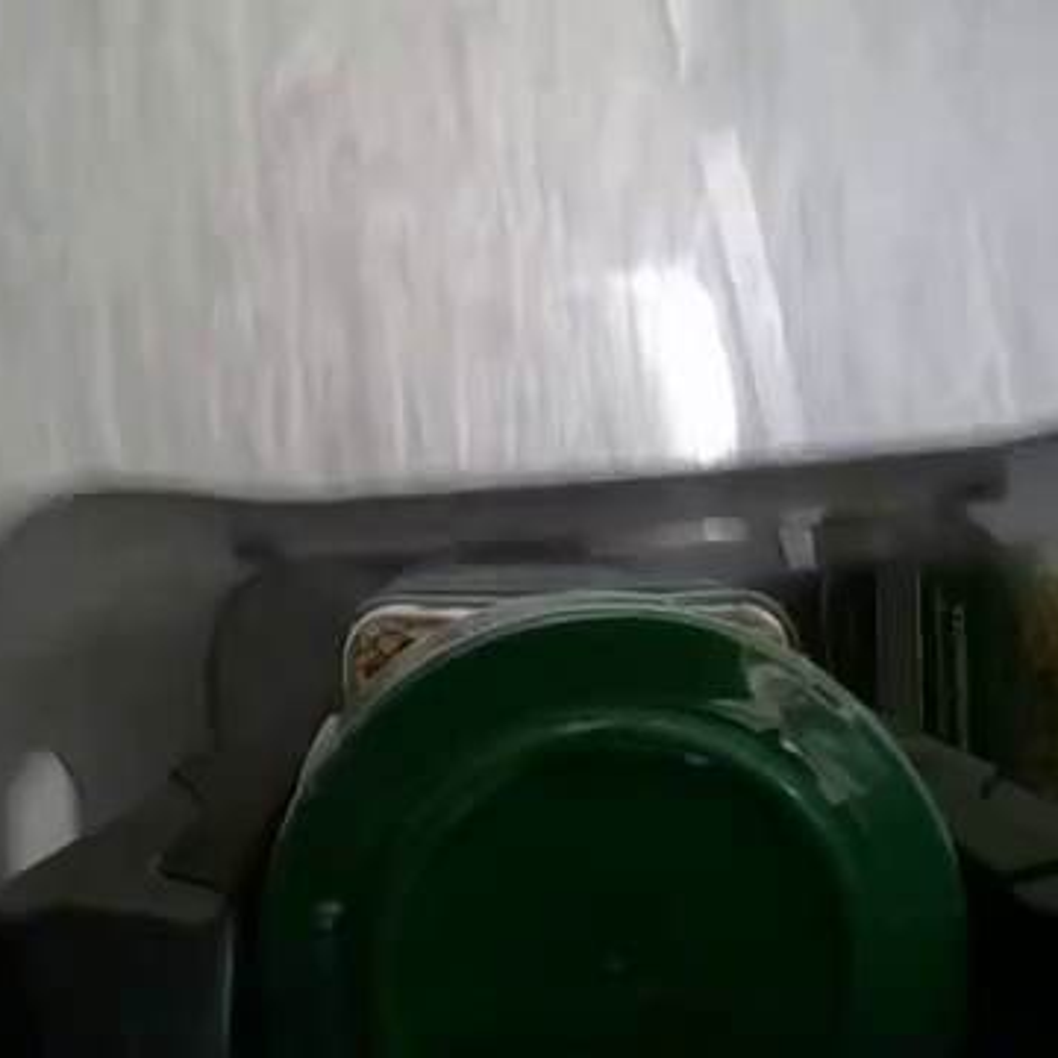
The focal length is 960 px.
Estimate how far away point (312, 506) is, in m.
0.214
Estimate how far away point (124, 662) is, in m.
0.214
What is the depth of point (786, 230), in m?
0.213
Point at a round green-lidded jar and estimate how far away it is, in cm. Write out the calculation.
Pixel: (615, 850)
Edges: (282, 828), (940, 824)
Apparent size = sqrt((940 - 282)^2 + (828 - 824)^2) = 658 px
Actual size: about 4.3 cm
Distance = focal length * actual size / apparent size = 960 * 4.3 / 658 = 6.3 cm
